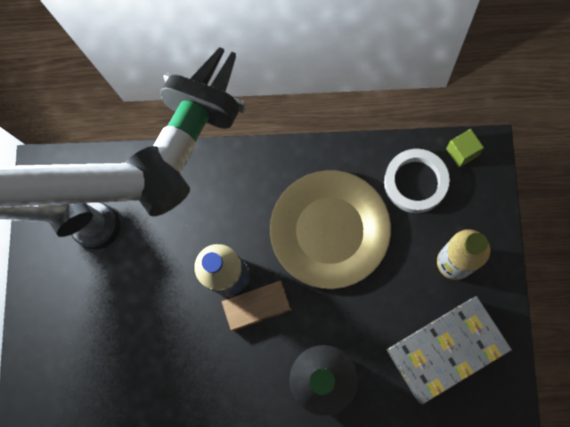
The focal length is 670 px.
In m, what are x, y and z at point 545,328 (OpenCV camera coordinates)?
(0.662, 0.293, 1.698)

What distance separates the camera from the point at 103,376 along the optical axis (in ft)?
3.67

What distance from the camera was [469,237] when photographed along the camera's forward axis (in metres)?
0.94

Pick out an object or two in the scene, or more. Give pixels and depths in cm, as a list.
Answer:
- box (448, 350): 102.3 cm
- bottle (463, 254): 96.4 cm

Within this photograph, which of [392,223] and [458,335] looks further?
[392,223]

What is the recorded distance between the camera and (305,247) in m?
1.13

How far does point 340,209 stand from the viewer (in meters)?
1.14

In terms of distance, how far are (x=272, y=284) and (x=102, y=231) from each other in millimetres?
301

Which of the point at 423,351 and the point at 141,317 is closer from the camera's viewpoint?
the point at 423,351

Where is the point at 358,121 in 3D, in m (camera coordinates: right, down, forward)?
(0.204, -0.256, 1.858)

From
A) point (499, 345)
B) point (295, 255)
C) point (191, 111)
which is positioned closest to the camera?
point (191, 111)

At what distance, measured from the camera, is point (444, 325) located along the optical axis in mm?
1031

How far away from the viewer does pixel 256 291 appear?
1.10 meters

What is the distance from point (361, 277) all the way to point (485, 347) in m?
0.22

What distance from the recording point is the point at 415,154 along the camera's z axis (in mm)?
1133

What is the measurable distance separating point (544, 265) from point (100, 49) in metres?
1.24

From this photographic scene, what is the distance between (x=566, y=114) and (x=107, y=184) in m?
1.43

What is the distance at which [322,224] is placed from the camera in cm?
114.0
